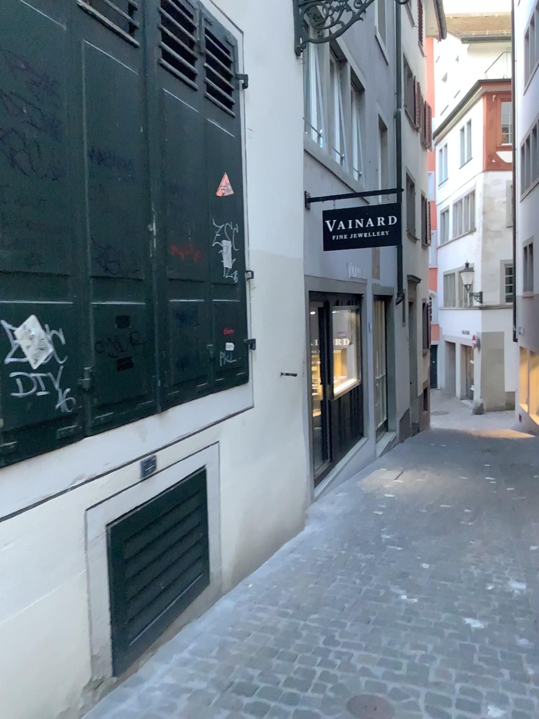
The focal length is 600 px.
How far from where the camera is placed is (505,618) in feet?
10.7

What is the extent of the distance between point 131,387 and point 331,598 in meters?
1.78

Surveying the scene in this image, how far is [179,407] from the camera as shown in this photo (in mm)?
2895

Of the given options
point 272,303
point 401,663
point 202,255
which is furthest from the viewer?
point 272,303

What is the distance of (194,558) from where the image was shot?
3059 millimetres

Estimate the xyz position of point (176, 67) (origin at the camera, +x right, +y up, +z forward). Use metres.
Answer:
(-0.43, 1.33, 2.80)

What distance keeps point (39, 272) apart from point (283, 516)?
298 cm

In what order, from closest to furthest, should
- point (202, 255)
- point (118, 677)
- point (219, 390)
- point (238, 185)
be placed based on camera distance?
point (118, 677), point (202, 255), point (219, 390), point (238, 185)

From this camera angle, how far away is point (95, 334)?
7.35 ft

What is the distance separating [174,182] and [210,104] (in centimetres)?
68

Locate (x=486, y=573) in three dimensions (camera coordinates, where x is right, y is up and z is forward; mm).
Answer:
(1425, -1451, 3924)

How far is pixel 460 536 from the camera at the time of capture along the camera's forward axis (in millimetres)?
4672

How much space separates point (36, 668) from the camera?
197 cm

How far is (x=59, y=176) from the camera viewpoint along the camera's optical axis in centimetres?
202

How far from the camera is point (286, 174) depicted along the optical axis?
4.28 metres

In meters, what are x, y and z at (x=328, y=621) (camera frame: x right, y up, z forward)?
(0.31, -1.38, 3.08)

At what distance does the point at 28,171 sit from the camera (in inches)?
73.8

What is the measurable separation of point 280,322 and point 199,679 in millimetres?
2349

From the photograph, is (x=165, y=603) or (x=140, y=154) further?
(x=165, y=603)

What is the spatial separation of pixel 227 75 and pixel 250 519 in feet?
8.70

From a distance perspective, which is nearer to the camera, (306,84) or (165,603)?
(165,603)

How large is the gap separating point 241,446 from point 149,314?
4.28 feet
